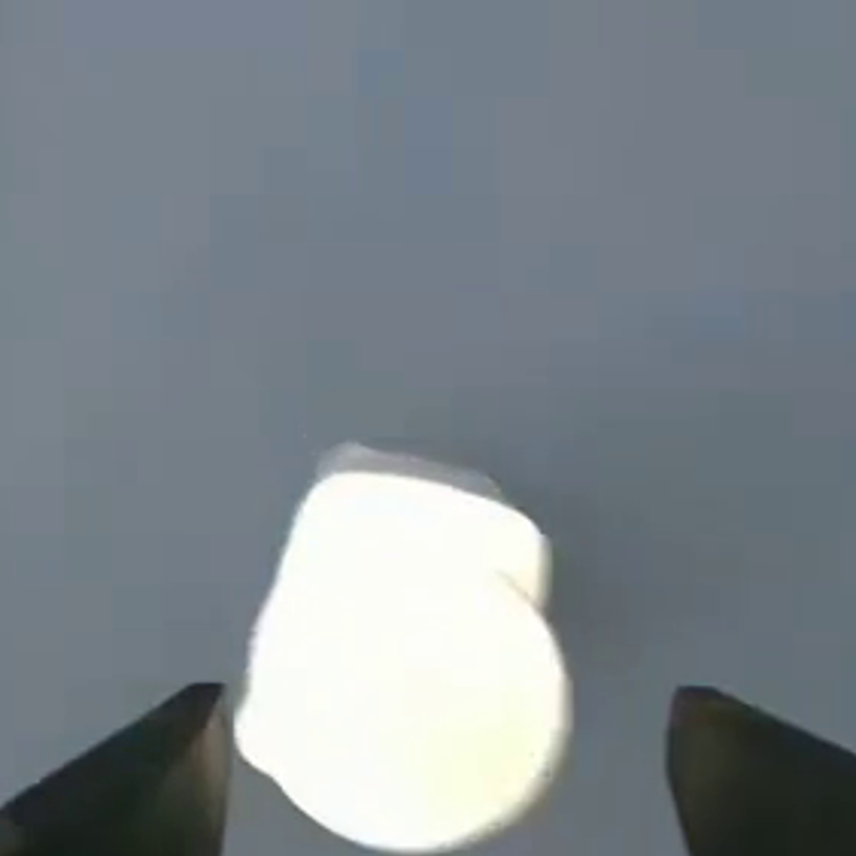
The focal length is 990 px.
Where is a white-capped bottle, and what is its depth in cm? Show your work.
Pixel: (408, 654)
Opposite edges: (258, 618), (567, 696)
Size in the image = sqrt((567 - 258)**2 + (696 - 618)**2) = 319 px
Real size ~ 4.0 cm
Distance = focal length * real size / size in the image = 990 * 4.0 / 319 = 12.4 cm
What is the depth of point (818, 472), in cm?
20.3
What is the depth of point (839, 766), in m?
0.08
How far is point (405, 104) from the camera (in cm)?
18.7
